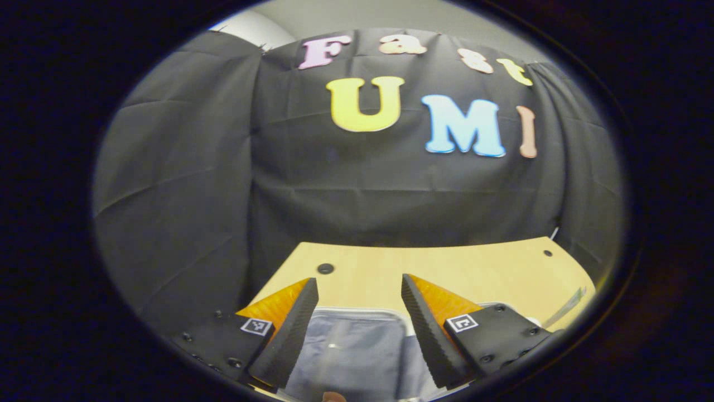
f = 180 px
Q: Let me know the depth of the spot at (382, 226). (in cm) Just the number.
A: 83.0
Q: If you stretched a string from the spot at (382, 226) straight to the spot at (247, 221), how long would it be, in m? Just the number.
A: 0.798
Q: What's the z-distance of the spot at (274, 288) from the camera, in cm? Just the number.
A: 39.9
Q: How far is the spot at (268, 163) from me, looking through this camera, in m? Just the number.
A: 0.917
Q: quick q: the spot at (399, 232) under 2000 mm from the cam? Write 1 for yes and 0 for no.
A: 1
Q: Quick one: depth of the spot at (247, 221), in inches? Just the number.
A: 37.0
